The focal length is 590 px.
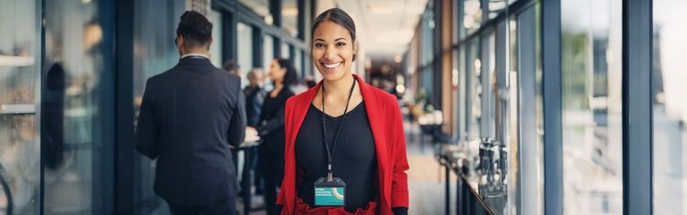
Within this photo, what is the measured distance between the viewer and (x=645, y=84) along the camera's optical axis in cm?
200

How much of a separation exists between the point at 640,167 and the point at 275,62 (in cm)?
311

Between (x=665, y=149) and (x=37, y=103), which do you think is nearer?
(x=665, y=149)

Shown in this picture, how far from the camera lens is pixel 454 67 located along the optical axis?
359 inches

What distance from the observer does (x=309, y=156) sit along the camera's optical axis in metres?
1.74

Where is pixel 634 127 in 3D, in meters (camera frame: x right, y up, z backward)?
(0.99, -0.07, -2.00)

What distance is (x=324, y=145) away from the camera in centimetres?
172

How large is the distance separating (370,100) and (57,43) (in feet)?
7.20

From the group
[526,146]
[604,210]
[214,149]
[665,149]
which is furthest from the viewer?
[526,146]

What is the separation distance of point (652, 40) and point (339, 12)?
1100 mm

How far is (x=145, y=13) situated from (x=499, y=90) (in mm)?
2383

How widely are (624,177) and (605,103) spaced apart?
3.02 ft

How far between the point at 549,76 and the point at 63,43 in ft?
8.67

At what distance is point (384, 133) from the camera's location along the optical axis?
5.75 feet

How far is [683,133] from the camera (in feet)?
6.85

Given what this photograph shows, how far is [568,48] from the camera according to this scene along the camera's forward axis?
3.23 m

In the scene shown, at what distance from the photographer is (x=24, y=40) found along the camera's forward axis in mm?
2832

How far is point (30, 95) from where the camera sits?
288 centimetres

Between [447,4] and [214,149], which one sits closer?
[214,149]

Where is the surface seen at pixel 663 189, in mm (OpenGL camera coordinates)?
(1164, -298, -2150)

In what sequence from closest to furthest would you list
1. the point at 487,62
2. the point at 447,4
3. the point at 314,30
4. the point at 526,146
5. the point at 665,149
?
the point at 314,30
the point at 665,149
the point at 526,146
the point at 487,62
the point at 447,4

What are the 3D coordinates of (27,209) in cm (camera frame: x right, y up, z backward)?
(-153, -49, -286)
